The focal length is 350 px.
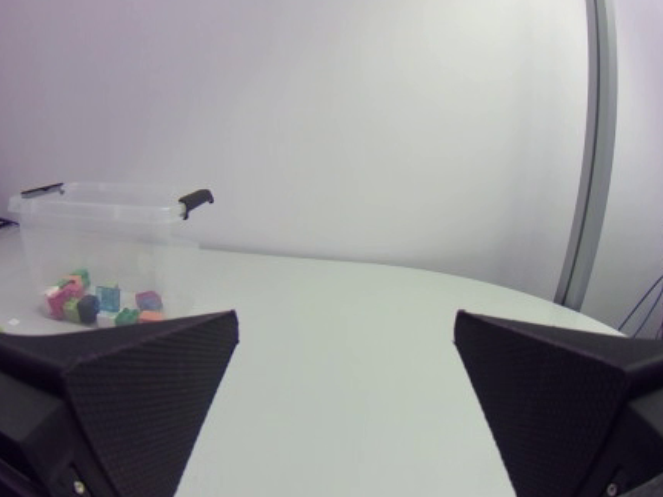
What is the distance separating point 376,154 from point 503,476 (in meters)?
0.674

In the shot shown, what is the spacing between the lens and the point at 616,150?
2.459 feet

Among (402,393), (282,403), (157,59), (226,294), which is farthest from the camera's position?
(157,59)

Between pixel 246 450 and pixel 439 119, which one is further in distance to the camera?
pixel 439 119

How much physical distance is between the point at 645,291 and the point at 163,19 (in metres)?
1.721

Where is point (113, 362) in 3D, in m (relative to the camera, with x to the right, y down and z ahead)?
(-0.038, 0.020, 0.050)

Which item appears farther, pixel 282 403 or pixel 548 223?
pixel 548 223

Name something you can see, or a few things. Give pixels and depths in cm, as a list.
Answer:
- container (105, 225): 34.3 cm

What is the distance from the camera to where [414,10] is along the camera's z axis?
66.1 cm

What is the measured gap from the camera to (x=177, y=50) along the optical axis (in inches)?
26.56

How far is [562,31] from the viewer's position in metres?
0.662

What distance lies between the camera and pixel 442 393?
1.190ft

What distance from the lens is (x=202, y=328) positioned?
0.265 ft

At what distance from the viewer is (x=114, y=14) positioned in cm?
62.9

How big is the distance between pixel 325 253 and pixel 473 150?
1.415 ft

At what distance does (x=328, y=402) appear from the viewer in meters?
0.342

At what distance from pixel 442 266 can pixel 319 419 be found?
2.006ft

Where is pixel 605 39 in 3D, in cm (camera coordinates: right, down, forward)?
(54.8, -41.6, 44.4)
